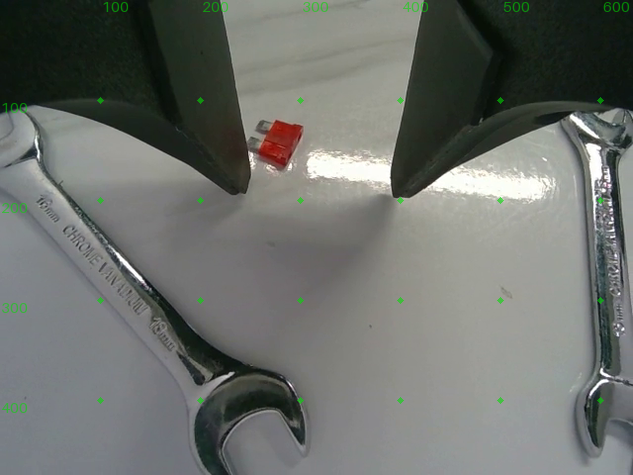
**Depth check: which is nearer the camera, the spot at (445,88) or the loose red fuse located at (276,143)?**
the spot at (445,88)

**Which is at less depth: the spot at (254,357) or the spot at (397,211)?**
the spot at (254,357)

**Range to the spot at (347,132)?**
approx. 6.6 in

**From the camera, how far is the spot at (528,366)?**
approx. 5.3 in

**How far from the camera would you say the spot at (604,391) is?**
approx. 5.1 in

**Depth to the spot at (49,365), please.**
approx. 4.7 in

